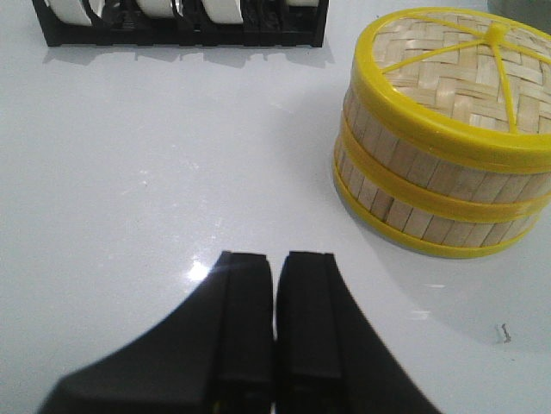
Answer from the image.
From the viewpoint of this photo, pixel (418, 376) is 32.0 cm away.
The Euclidean distance from pixel (268, 361) to pixel (105, 184) measures 39.6 cm.
Of the two, pixel (105, 184) and pixel (399, 387), the one nearest the camera is pixel (399, 387).
